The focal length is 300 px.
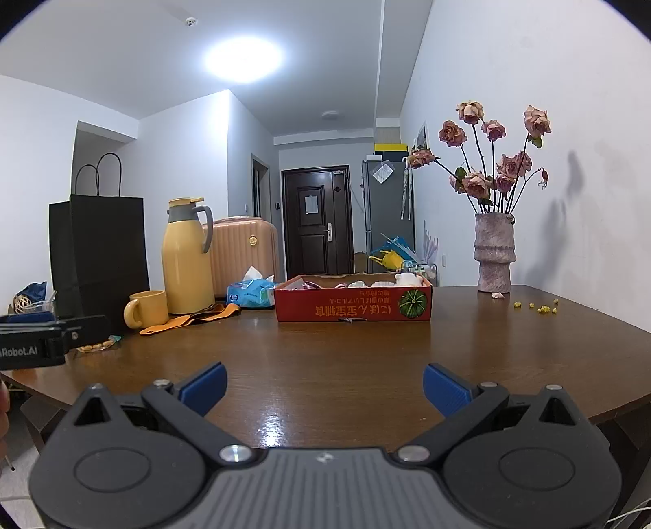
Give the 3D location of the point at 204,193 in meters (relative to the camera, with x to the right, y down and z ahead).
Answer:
(-1.325, -1.091, 2.959)

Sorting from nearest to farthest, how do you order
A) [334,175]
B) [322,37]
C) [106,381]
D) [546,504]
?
1. [546,504]
2. [106,381]
3. [322,37]
4. [334,175]

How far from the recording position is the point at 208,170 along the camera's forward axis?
291.3 centimetres

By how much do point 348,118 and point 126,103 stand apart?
306.0 cm

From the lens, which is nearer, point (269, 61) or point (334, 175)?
point (269, 61)

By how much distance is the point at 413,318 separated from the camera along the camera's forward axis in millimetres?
594

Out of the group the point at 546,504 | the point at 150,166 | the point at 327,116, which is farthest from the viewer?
the point at 327,116

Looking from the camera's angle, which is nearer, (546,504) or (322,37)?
(546,504)

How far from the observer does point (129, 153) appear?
116.31 inches

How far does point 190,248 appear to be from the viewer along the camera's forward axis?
726 mm

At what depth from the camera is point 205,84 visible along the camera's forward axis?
249.5 cm

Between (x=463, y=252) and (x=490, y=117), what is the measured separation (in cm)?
85.3

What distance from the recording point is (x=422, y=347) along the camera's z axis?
45.3 cm

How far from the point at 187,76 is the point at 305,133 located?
8.309 feet

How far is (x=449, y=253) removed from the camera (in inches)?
78.41

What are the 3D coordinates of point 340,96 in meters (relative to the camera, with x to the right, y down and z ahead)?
(0.169, -2.471, 3.214)

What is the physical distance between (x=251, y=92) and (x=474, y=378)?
3.709m

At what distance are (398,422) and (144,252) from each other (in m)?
0.740

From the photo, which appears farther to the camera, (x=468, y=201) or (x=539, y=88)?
(x=468, y=201)

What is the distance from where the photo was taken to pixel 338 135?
14.650 ft

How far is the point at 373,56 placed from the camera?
226.2 centimetres

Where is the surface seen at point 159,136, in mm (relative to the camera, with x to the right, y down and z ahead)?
(-2027, -1908, 2886)

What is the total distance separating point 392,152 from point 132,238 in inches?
126.90
